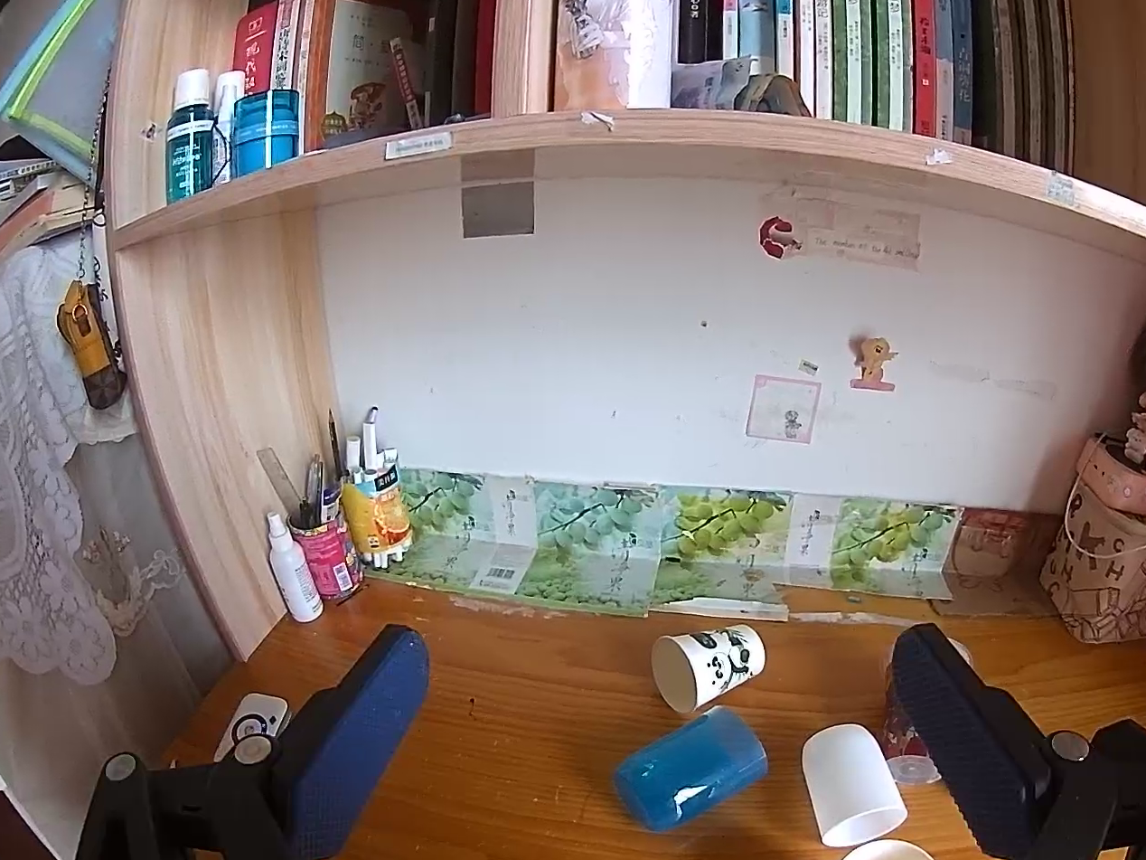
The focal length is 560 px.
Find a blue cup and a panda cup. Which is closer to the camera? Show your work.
Blue cup: at (690, 770), depth ~ 34.6 cm
Panda cup: at (710, 666), depth ~ 43.7 cm
Compare the depths: 34.6 < 43.7
Closer: blue cup
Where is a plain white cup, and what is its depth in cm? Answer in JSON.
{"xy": [853, 783], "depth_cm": 33.0}
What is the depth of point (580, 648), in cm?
52.7
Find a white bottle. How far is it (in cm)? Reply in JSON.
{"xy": [297, 571], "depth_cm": 50.1}
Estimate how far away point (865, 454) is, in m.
0.577
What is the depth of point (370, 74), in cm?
37.6
